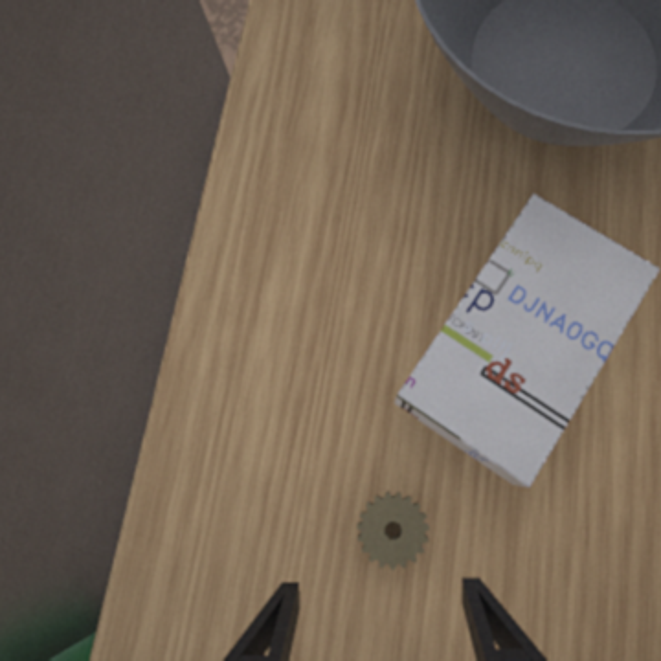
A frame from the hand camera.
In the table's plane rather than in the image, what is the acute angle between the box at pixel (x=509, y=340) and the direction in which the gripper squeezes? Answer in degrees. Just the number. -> 54
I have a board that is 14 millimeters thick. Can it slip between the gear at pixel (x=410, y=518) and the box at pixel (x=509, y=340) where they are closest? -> Yes.
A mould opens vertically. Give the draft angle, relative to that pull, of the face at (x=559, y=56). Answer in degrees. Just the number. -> 90
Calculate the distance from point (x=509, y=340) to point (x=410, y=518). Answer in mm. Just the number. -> 83
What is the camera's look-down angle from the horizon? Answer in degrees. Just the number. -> 75
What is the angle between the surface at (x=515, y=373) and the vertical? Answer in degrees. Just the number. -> 90
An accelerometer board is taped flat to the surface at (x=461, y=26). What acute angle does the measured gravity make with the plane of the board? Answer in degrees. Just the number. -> 33
